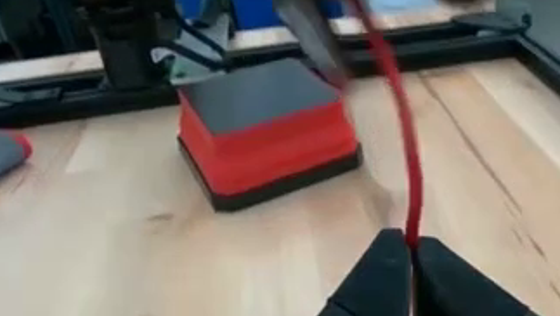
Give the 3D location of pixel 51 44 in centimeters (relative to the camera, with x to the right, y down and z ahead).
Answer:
(-93.9, -47.3, 248.8)

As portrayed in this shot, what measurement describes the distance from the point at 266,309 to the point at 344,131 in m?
0.144

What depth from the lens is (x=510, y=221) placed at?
32.5cm

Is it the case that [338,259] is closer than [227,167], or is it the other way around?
[338,259]

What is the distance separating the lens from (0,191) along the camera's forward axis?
44.5 cm

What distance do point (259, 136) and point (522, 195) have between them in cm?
17.5

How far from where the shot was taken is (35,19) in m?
2.384

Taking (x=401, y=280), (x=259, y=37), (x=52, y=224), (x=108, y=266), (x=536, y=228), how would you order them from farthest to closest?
(x=259, y=37)
(x=52, y=224)
(x=108, y=266)
(x=536, y=228)
(x=401, y=280)

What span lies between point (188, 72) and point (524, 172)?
31.4 centimetres

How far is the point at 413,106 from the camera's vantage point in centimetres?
47.0

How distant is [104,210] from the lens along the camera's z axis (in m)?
0.402

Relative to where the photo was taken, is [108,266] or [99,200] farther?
[99,200]

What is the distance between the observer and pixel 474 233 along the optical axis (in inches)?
12.66

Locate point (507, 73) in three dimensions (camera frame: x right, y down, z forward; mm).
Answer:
(212, -79, 500)

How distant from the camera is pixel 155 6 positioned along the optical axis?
1.651 ft

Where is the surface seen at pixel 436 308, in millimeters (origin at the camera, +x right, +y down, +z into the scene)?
(23, 22, 80)

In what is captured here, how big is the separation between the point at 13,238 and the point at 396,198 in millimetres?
251

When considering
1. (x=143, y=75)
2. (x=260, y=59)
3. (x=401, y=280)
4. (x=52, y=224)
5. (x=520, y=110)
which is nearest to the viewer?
(x=401, y=280)

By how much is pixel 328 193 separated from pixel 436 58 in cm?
22.4

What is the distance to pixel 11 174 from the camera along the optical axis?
1.530 feet

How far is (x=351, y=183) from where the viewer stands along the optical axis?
15.18 inches

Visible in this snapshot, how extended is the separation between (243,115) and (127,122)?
0.579 ft

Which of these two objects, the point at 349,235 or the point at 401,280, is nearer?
the point at 401,280
